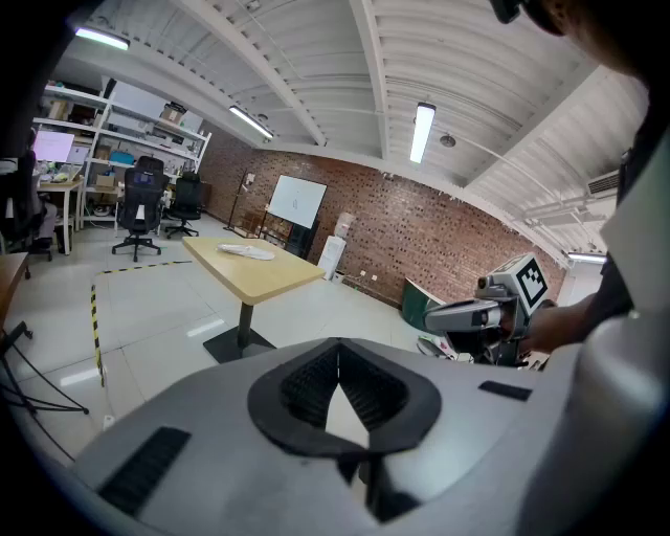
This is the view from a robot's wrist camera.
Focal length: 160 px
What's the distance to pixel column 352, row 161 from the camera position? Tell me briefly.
About 3.06 meters.

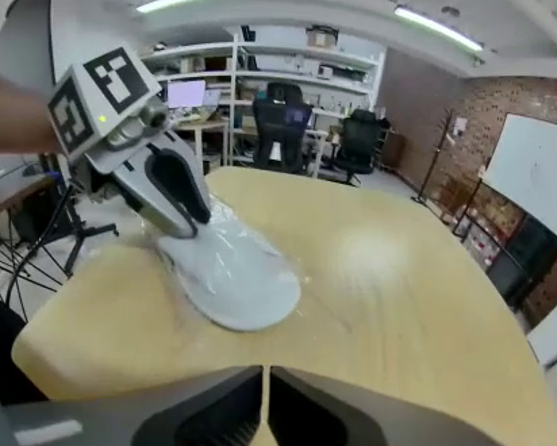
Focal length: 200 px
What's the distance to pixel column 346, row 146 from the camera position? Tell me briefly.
About 2.83 meters.

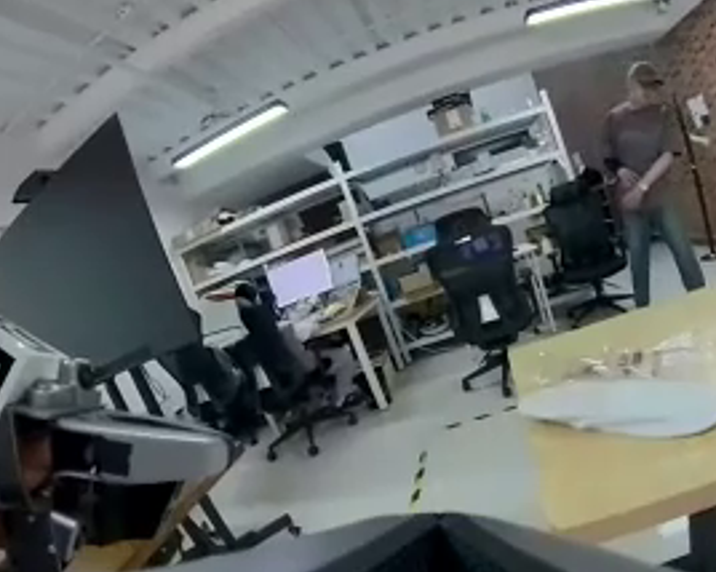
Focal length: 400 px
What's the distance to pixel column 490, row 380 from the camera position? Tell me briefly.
About 2.63 meters.

